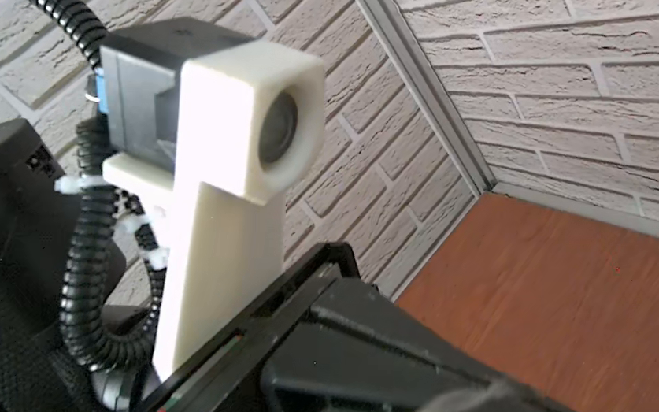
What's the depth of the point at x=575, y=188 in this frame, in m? 0.682 m
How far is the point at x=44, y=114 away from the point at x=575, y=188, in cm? 64.3 cm
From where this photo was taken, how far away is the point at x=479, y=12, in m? 0.603 m
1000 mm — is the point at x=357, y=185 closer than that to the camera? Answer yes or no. yes
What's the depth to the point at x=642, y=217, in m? 0.586 m
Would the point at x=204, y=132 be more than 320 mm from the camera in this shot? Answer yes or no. no
